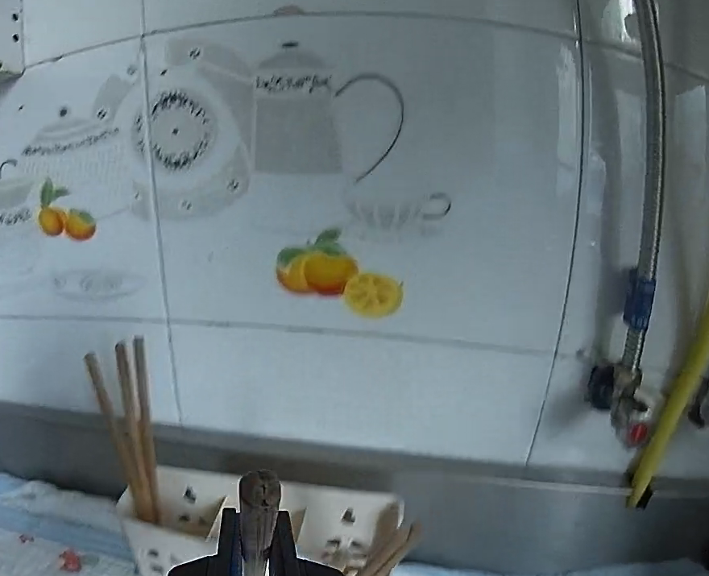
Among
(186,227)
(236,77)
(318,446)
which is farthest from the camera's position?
(318,446)

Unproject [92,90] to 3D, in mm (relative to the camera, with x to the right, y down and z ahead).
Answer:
(-205, -179, 354)

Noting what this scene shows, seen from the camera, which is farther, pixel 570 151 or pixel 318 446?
pixel 318 446

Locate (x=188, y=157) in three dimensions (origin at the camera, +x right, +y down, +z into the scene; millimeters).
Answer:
(-125, -107, 368)

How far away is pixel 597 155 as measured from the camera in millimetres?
338

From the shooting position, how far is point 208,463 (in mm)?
420

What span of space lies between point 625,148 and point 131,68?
383 mm

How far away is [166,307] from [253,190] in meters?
0.130

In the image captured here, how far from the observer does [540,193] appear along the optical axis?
35.2cm

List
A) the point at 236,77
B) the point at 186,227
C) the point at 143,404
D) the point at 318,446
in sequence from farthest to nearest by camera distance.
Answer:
the point at 318,446
the point at 186,227
the point at 236,77
the point at 143,404

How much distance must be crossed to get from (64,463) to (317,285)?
1.114 feet

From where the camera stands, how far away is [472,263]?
373mm

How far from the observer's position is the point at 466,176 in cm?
35.5

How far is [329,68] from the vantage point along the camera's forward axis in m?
0.341

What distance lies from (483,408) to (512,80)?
10.38 inches

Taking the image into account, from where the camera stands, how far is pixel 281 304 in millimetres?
399

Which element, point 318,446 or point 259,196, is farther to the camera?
point 318,446

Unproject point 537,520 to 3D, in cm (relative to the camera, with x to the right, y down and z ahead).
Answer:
(17.8, 19.8, 39.9)

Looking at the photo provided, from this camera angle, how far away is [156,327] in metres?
0.414

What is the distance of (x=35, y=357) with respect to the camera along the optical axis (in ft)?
1.434

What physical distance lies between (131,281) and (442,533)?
363mm

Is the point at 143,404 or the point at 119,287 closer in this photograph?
the point at 143,404

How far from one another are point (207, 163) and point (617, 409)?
364mm
